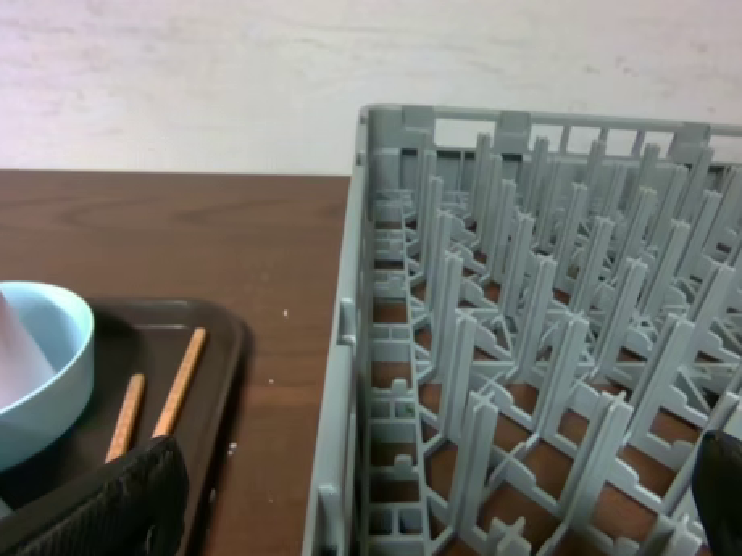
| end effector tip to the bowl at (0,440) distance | 10 inches |
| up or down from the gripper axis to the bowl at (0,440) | down |
